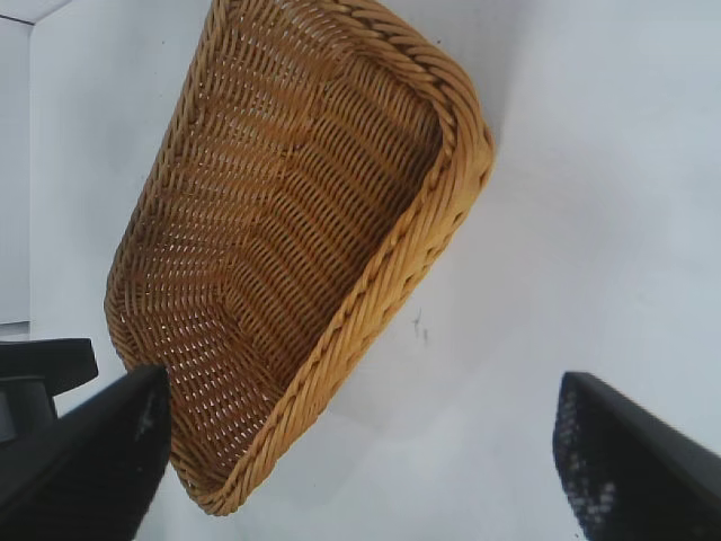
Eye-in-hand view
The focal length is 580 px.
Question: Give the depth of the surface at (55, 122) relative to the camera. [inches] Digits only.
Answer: 23.8

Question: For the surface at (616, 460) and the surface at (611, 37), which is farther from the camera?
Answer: surface at (611, 37)

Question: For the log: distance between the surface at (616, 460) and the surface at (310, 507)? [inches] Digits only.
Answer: 12.5

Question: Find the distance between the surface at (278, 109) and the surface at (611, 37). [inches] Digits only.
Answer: 7.7

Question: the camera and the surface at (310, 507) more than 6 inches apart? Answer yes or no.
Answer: Yes.

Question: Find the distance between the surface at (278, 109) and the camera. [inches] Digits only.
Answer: 14.5

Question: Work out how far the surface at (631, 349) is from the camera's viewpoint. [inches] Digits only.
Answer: 10.3

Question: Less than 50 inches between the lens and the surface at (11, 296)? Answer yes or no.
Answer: Yes.

